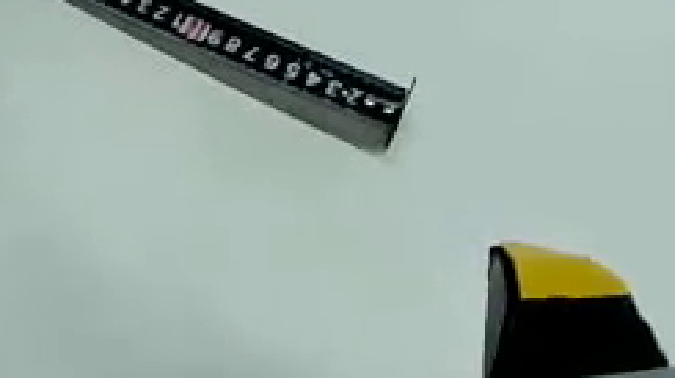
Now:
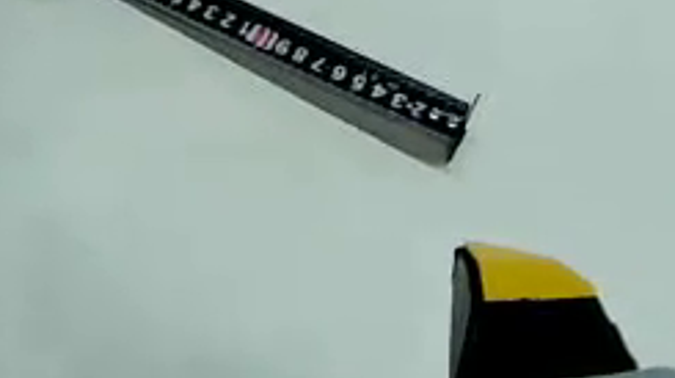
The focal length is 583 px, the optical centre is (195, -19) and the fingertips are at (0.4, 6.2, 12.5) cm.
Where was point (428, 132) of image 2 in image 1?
[363, 118]
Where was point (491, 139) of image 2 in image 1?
[430, 124]
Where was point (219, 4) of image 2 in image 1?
out of view
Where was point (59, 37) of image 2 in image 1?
[0, 38]
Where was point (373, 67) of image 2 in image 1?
[306, 55]
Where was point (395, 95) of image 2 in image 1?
[330, 82]
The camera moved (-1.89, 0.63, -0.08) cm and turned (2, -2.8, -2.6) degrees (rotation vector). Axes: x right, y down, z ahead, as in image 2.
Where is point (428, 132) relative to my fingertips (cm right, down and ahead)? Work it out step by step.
In image 1: (363, 118)
Lens distortion: too large to triangulate
Depth by eye: about 22.3 cm
Right of the camera: about 9.7 cm
Down from the camera: about 6.3 cm
Offset = (right, down, depth) - fingertips = (9.7, 6.3, 22.3) - (0.4, 6.2, 12.5) = (9.3, 0.1, 9.8) cm
Is that point where the fingertips would close? no
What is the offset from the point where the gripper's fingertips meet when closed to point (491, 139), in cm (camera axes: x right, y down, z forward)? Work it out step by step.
In image 1: (430, 124)
Lens distortion: too large to triangulate
Depth by eye: about 23.2 cm
Right of the camera: about 13.3 cm
Down from the camera: about 7.1 cm
Offset = (right, down, depth) - fingertips = (13.3, 7.1, 23.2) - (0.4, 6.2, 12.5) = (12.9, 0.9, 10.7) cm
Is that point where the fingertips would close? no
